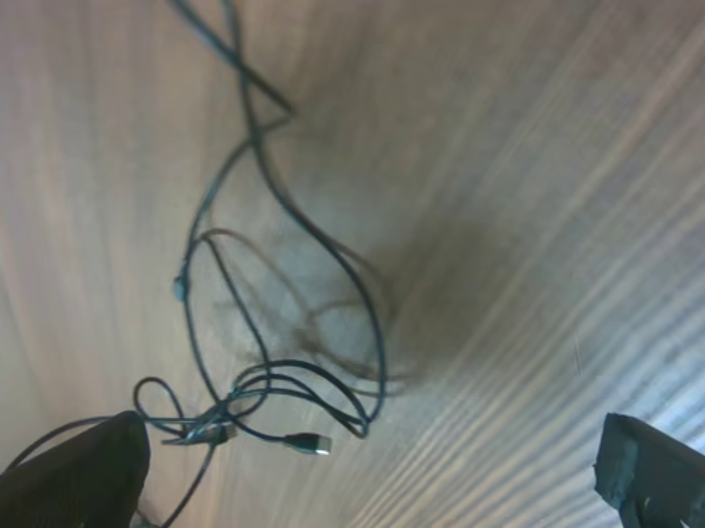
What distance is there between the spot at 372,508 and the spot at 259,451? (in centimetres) That's roughly 11.5cm.
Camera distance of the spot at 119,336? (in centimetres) About 47.0cm.
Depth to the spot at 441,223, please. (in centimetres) It's roughly 19.8cm from the lens.
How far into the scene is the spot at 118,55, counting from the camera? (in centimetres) The depth is 27.5cm.
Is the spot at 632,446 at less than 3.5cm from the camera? No.
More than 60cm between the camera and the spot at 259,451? No.
